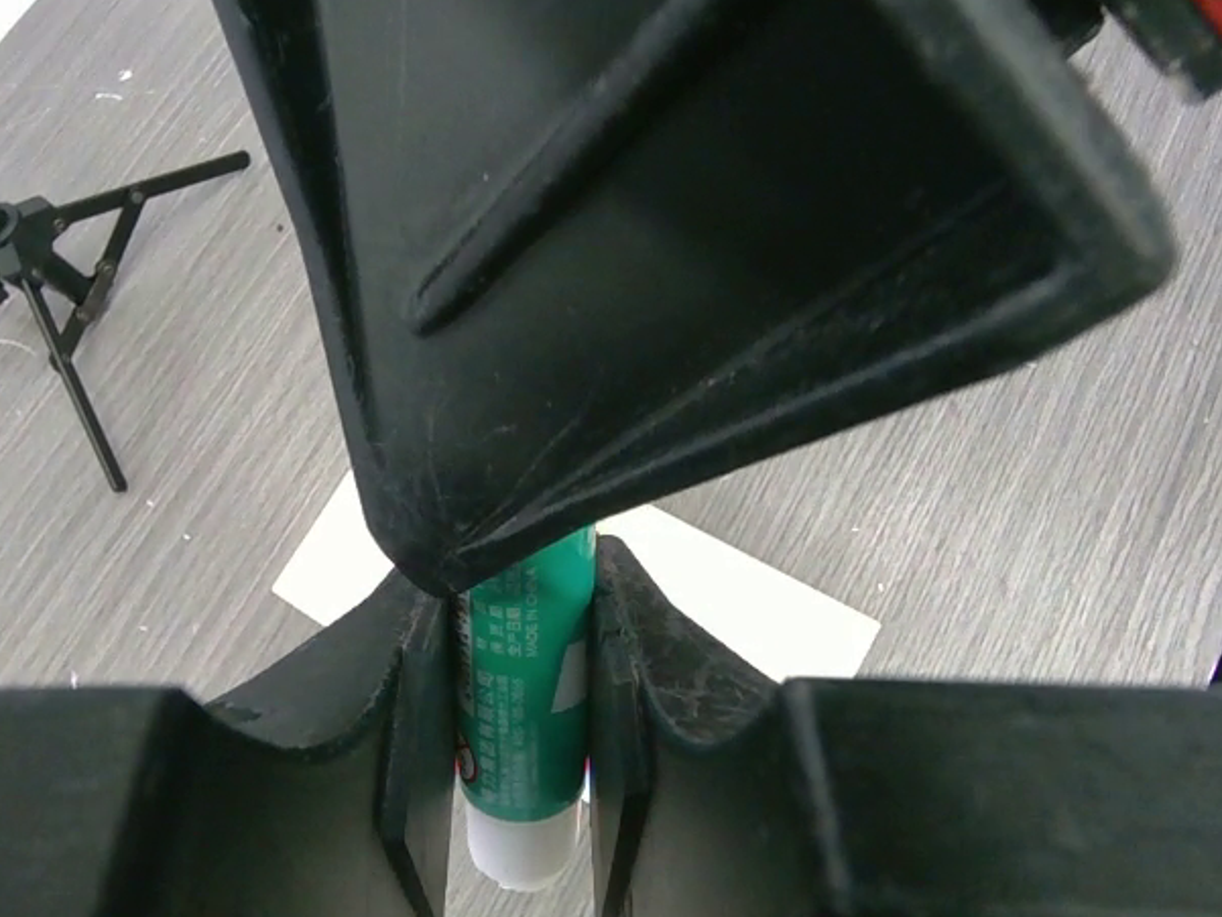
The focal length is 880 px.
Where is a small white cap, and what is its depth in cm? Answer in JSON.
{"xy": [519, 848], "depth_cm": 12.5}
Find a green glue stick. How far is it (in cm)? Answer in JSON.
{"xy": [525, 608], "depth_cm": 10.6}
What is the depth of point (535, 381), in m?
0.075
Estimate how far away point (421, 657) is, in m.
0.094
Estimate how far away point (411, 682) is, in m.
0.087
